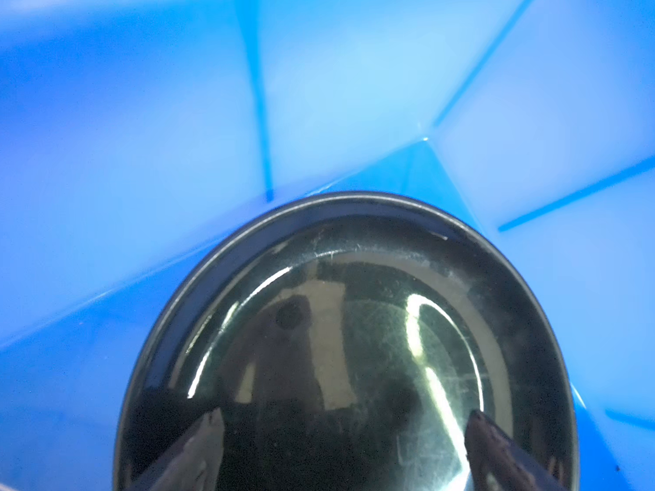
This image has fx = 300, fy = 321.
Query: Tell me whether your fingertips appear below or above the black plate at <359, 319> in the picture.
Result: Below.
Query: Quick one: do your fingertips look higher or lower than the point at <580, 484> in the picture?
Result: Higher.
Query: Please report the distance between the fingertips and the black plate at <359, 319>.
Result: ~3.3 cm.
